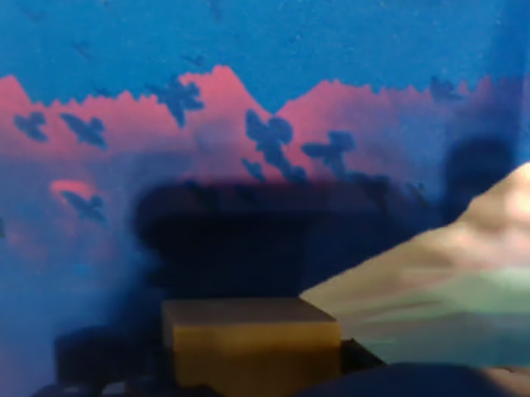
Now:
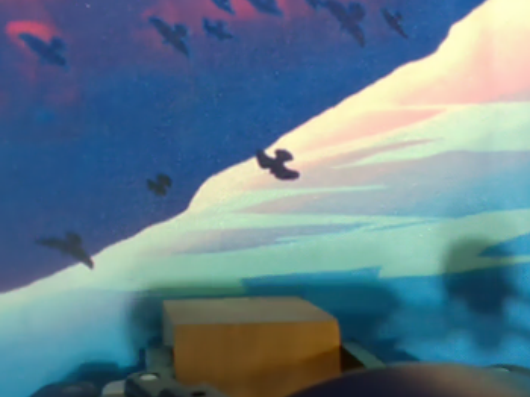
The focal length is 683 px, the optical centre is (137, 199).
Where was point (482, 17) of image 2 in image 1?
[502, 190]
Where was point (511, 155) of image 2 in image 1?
[518, 316]
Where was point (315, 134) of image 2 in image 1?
[335, 291]
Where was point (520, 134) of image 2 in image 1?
[528, 297]
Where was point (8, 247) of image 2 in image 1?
[45, 382]
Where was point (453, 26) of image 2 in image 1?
[474, 198]
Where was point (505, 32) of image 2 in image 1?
[523, 205]
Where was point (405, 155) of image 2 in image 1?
[418, 313]
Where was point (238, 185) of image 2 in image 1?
hidden
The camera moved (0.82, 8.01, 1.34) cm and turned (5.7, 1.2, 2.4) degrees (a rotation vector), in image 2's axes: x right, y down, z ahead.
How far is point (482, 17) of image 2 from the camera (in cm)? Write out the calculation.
Same point in image 1: (502, 190)
Lens distortion: small
With the camera's turn undone = (502, 190) rotated by (-5.7, -1.2, -2.4) degrees = (485, 243)
Disparity in y = 243 - 17 = 226 px
Pixels from centre = 243 - 199 = 44 px
Depth = (focal length * move down - pixels from centre * move ahead) / disparity = (683 * 8.01 - 44 * 1.34) / 226 = (5470.83 - 58.96) / 226 = 5411.87 / 226 = 23.9 cm
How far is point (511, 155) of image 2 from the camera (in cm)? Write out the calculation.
Same point in image 1: (518, 316)
Lens distortion: small
With the camera's turn undone = (518, 316) rotated by (-5.7, -1.2, -2.4) degrees = (513, 369)
Disparity in y = 369 - 155 = 214 px
Pixels from centre = 369 - 199 = 170 px
Depth = (focal length * move down - pixels from centre * move ahead) / disparity = (683 * 8.01 - 170 * 1.34) / 214 = (5470.83 - 227.8) / 214 = 5243.03 / 214 = 24.5 cm
